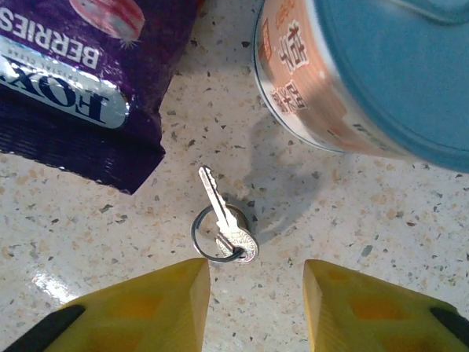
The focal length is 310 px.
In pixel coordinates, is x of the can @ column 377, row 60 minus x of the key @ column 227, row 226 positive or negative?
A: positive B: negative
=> A
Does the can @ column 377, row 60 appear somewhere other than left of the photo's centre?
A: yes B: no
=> A
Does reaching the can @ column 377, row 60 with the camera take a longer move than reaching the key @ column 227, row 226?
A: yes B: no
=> B
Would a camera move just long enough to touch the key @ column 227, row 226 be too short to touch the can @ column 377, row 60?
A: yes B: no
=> B
